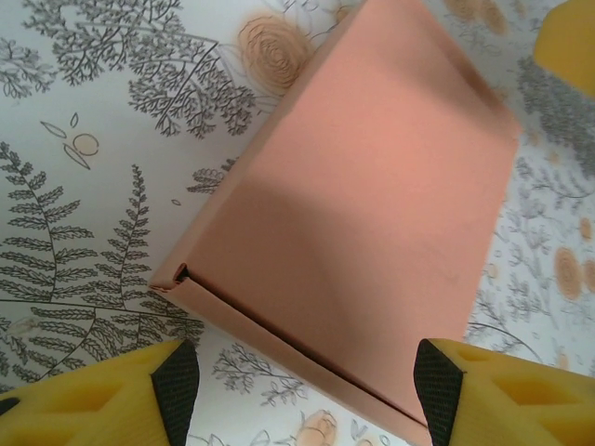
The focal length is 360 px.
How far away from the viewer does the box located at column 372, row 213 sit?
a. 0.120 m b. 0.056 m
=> a. 0.120 m
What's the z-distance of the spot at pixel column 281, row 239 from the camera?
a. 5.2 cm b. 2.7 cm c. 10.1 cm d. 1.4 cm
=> c. 10.1 cm
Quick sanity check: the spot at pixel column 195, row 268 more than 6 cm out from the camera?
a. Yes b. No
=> a. Yes
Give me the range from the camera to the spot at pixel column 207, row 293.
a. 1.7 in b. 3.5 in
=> b. 3.5 in
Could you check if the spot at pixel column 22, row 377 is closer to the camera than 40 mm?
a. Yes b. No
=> b. No
